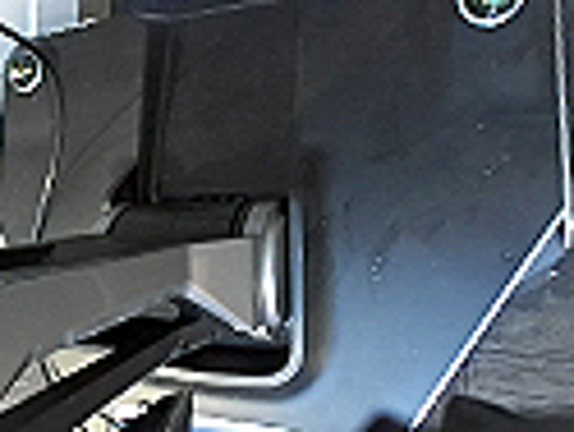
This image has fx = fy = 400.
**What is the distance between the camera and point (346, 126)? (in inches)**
16.0 in

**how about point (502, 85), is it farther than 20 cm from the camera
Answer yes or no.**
yes

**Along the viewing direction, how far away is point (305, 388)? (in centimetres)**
39.4 cm

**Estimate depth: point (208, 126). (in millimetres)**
476 mm

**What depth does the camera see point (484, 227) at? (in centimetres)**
37.2 cm

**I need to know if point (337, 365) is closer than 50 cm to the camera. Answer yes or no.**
yes

